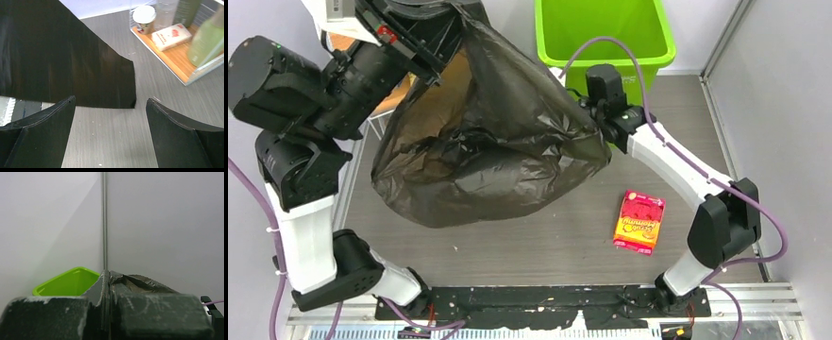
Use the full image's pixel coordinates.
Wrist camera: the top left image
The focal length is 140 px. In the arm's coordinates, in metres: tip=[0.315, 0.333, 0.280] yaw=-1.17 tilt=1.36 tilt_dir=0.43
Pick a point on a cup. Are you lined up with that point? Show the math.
Cup: pixel (144, 14)
Spot straight below the gripper: (122, 134)
Error right in the picture ≈ 0.088 m
Error up in the picture ≈ 0.362 m
Picture right, in the arm's axes = (cos(yaw), sin(yaw)) = (cos(-1.17), sin(-1.17)) = (0.390, -0.921)
Picture up, in the arm's axes = (-sin(yaw), cos(yaw)) = (0.921, 0.390)
Move = error right · picture right + error up · picture up = 0.088 · (0.390, -0.921) + 0.362 · (0.921, 0.390) = (0.368, 0.060) m
New position = tip + move = (0.315, 0.333) + (0.368, 0.060) = (0.683, 0.393) m
Length of the move = √(0.368² + 0.060²) = 0.373 m
Lined up (within 0.02 m)? 0.373 ≥ 0.02, so no
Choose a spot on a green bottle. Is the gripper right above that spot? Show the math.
Green bottle: pixel (206, 38)
Spot straight below the gripper: (122, 134)
Error right in the picture ≈ 0.225 m
Error up in the picture ≈ 0.209 m
Picture right, in the arm's axes = (cos(yaw), sin(yaw)) = (cos(-1.17), sin(-1.17)) = (0.390, -0.921)
Picture up, in the arm's axes = (-sin(yaw), cos(yaw)) = (0.921, 0.390)
Move = error right · picture right + error up · picture up = 0.225 · (0.390, -0.921) + 0.209 · (0.921, 0.390) = (0.280, -0.126) m
New position = tip + move = (0.315, 0.333) + (0.280, -0.126) = (0.595, 0.207) m
Length of the move = √(0.280² + (-0.126)²) = 0.307 m
Lined up (within 0.02 m)? 0.307 ≥ 0.02, so no
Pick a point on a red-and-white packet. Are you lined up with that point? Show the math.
Red-and-white packet: pixel (173, 35)
Spot straight below the gripper: (122, 134)
Error right in the picture ≈ 0.180 m
Error up in the picture ≈ 0.303 m
Picture right, in the arm's axes = (cos(yaw), sin(yaw)) = (cos(-1.17), sin(-1.17)) = (0.390, -0.921)
Picture up, in the arm's axes = (-sin(yaw), cos(yaw)) = (0.921, 0.390)
Move = error right · picture right + error up · picture up = 0.180 · (0.390, -0.921) + 0.303 · (0.921, 0.390) = (0.349, -0.048) m
New position = tip + move = (0.315, 0.333) + (0.349, -0.048) = (0.664, 0.285) m
Length of the move = √(0.349² + (-0.048)²) = 0.352 m
Lined up (within 0.02 m)? 0.352 ≥ 0.02, so no
